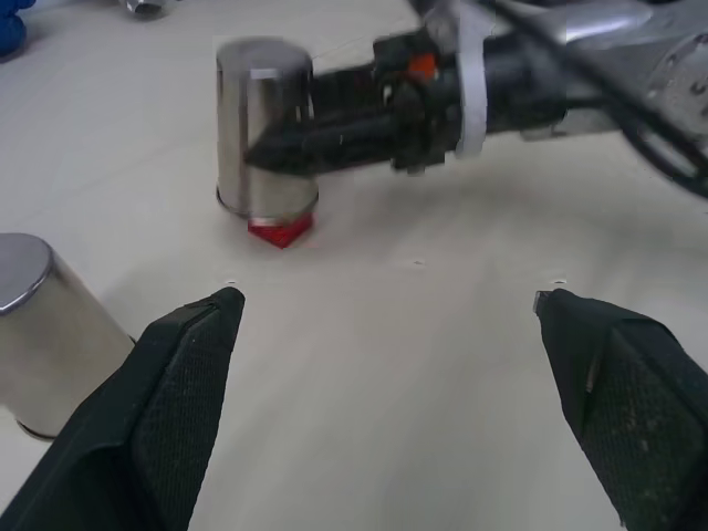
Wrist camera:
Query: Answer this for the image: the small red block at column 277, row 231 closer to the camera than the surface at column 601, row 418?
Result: no
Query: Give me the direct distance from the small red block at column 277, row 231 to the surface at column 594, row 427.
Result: 221 mm or so.
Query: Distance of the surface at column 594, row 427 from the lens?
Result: It's roughly 77 mm from the lens.
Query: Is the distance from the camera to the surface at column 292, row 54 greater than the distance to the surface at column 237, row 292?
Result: yes
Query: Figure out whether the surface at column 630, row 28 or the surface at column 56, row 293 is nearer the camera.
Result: It looks like the surface at column 56, row 293 is nearer.
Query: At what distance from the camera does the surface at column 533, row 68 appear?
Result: I'd say 201 mm.
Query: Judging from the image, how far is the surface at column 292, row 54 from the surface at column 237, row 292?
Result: roughly 166 mm
